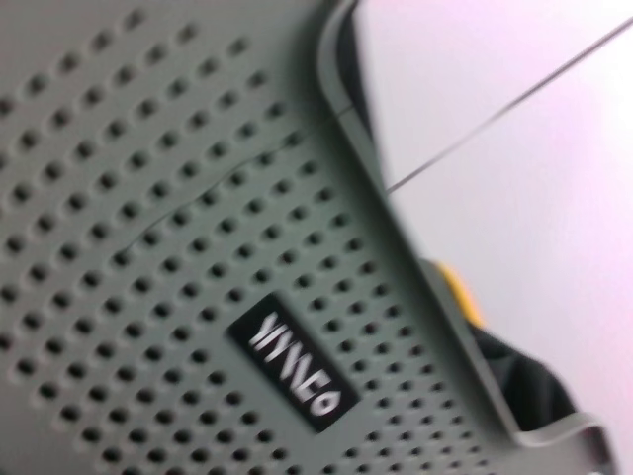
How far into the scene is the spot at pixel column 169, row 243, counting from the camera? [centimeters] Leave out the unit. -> 18.2
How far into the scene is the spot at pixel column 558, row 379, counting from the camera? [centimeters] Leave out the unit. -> 29.0
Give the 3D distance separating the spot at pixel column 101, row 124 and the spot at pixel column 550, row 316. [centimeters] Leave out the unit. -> 49.5
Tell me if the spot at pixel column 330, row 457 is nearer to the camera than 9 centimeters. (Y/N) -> N
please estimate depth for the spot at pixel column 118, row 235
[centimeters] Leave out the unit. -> 17.7
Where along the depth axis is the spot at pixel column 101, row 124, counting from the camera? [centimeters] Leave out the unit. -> 16.7
